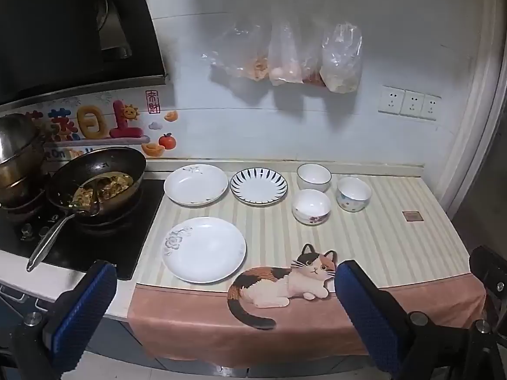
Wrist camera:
closer to viewer the grey flower vs the blue-striped plate at column 259, row 186	The grey flower
estimated depth of the steel pot	60.9 centimetres
breadth of the blue-striped plate at column 259, row 186	17.8 centimetres
the stove z-depth	68.0 centimetres
the plain white plate at column 194, row 183 z-depth	86.6 centimetres
